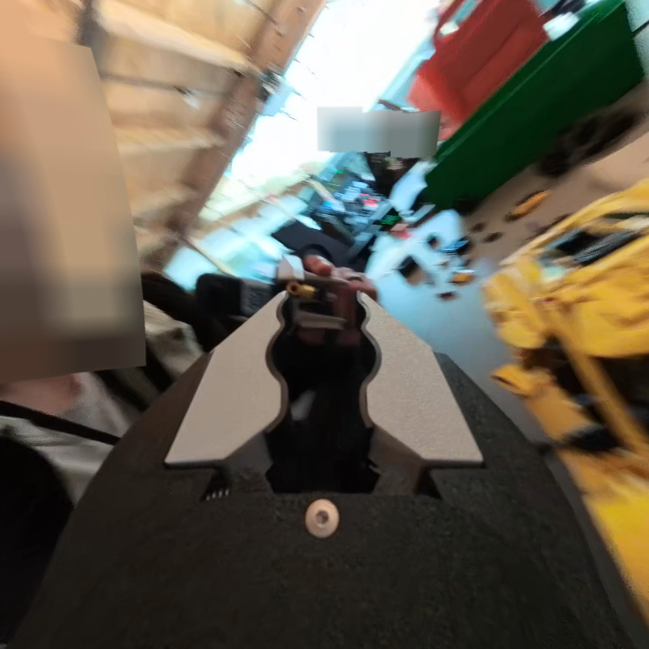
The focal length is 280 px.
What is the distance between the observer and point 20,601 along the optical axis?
192 mm

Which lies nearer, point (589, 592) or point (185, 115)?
point (589, 592)

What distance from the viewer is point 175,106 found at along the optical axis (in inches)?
154.03

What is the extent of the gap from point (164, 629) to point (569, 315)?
6.30 inches

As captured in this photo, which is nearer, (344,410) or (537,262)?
(537,262)

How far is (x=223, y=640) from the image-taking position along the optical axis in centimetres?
3.8

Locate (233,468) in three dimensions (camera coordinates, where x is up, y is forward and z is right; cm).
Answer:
(-3.2, 6.3, -2.0)

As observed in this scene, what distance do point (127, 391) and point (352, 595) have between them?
36.9 cm

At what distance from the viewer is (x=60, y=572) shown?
47 mm

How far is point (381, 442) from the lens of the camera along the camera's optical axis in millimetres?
69

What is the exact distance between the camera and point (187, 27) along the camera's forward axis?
3.176 metres

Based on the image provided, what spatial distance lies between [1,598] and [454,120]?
125.3 centimetres

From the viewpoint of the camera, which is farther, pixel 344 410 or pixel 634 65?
pixel 634 65

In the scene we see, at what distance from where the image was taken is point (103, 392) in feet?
1.038

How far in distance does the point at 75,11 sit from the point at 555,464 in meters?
3.784

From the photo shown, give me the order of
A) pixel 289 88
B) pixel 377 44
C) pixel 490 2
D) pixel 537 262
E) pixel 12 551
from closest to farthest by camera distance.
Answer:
pixel 537 262, pixel 12 551, pixel 490 2, pixel 289 88, pixel 377 44

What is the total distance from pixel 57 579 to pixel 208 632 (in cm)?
2.9

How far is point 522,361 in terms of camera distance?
15.5 centimetres

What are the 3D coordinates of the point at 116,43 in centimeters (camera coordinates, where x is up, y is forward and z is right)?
(271.4, 274.8, -200.7)

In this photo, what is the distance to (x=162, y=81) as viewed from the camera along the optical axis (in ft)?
11.361

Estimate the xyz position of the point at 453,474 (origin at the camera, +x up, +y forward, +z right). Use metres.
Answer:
(-0.032, 0.060, 0.028)

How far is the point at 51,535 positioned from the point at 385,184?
327.1 centimetres

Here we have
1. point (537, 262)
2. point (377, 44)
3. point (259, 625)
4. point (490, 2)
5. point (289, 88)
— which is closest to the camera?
point (259, 625)
